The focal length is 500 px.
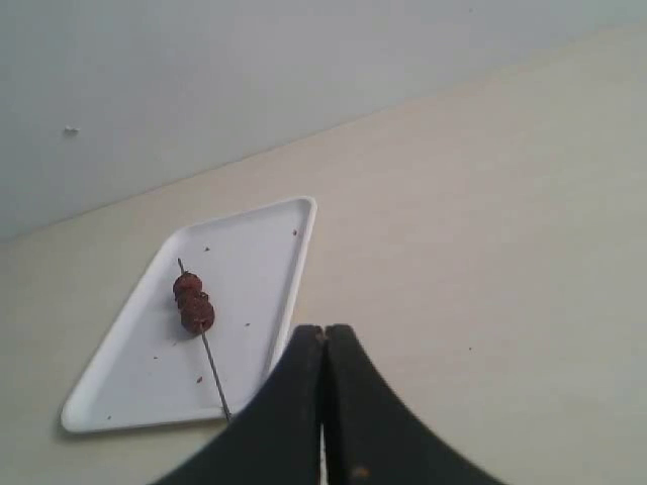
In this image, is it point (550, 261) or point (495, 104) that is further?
point (495, 104)

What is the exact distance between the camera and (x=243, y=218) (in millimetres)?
559

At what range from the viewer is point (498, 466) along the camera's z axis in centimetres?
25.6

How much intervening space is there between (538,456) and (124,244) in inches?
20.62

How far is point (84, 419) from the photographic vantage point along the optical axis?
39.7 cm

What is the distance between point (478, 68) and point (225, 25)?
30.7cm

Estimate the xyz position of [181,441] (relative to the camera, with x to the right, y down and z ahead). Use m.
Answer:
(-0.097, 0.150, 0.346)

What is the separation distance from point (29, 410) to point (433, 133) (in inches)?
18.71

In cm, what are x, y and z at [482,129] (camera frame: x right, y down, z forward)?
(16.9, -9.8, 52.4)

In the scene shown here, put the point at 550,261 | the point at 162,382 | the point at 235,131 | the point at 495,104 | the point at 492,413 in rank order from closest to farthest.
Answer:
the point at 492,413 < the point at 550,261 < the point at 162,382 < the point at 495,104 < the point at 235,131

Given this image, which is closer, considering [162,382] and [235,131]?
[162,382]

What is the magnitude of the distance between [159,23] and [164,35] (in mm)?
14

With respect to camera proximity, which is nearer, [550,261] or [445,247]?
[550,261]

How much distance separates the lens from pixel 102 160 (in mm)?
704

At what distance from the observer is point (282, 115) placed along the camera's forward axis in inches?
25.87

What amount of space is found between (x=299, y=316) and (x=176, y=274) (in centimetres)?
18.3

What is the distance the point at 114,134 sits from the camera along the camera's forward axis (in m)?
0.679

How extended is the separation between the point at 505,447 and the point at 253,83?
0.503 m

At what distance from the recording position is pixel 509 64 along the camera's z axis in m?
0.607

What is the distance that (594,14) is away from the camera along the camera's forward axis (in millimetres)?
565

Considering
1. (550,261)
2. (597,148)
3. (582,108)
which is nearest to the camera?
(550,261)

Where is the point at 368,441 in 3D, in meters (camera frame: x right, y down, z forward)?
(0.007, 0.031, 0.071)

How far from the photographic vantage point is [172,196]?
689 mm
